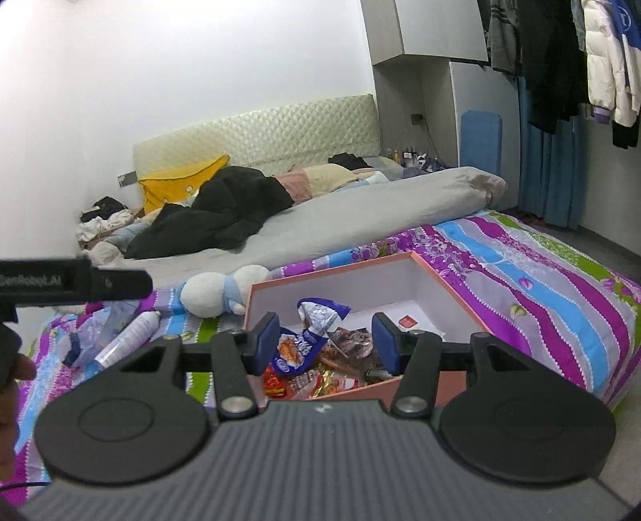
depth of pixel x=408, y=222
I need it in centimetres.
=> 89.6 cm
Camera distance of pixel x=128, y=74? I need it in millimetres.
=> 1572 mm
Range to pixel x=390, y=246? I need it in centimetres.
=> 80.1 cm
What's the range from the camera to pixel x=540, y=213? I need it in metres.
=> 2.004 m
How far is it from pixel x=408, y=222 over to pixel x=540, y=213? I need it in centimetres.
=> 190.5 cm
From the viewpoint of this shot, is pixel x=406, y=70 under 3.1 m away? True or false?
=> True
